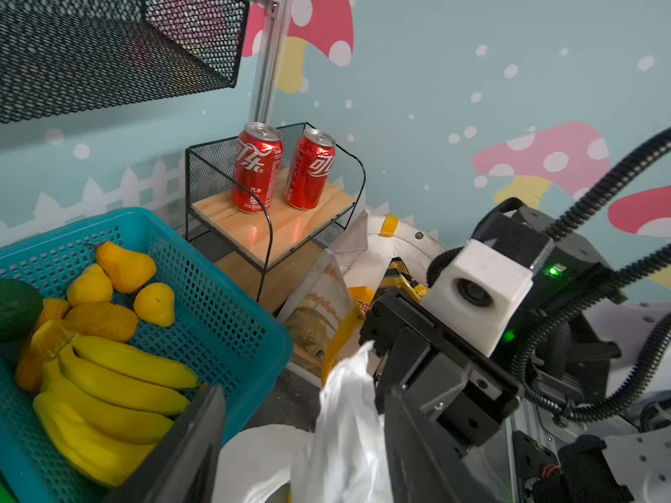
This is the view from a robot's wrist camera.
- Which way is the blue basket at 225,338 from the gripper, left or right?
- left
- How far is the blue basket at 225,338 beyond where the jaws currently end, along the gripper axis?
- 0.269m
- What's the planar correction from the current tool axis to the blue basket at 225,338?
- 0.114m left and 0.231m down
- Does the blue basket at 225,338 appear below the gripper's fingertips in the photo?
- no
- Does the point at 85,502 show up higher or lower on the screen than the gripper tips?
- lower
